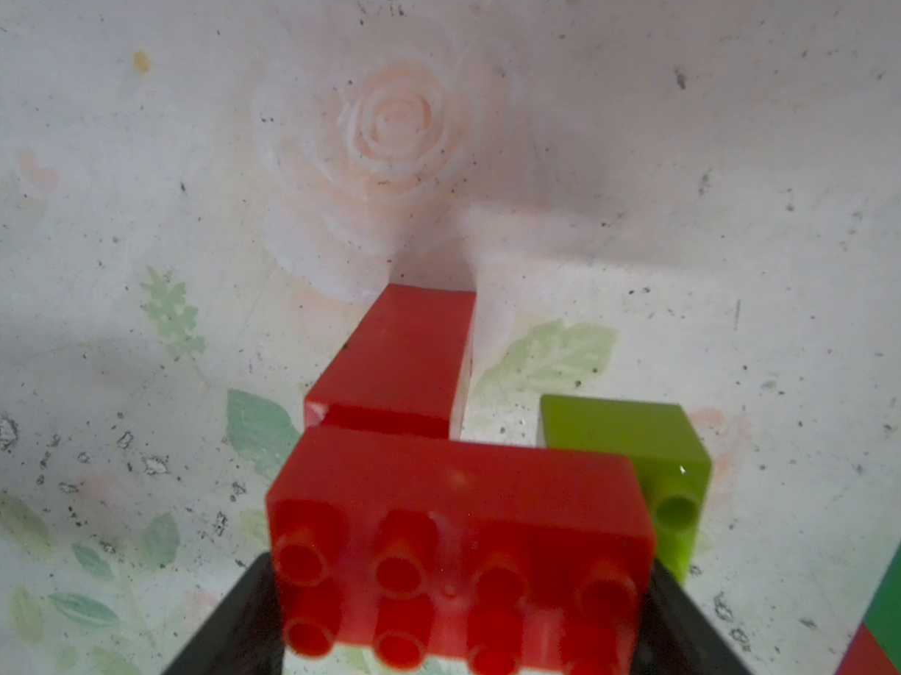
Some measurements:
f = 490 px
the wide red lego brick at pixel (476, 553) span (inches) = 2.4
